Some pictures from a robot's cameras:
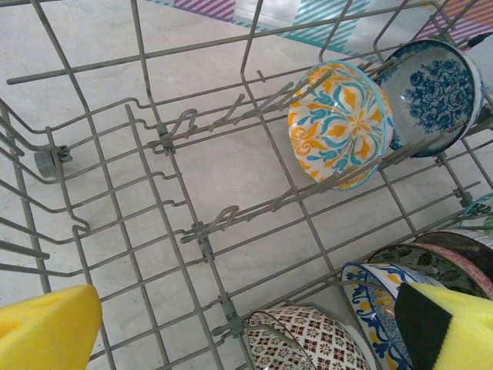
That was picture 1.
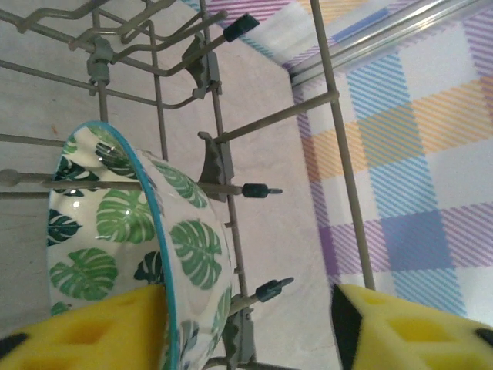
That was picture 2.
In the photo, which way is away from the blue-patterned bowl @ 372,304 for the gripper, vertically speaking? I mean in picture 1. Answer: up
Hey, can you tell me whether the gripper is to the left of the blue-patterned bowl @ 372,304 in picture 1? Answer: yes
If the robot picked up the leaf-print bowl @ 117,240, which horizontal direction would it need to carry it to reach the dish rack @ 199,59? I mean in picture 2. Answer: right
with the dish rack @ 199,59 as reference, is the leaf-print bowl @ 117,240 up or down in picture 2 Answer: down
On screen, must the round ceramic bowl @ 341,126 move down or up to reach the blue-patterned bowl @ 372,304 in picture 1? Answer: down
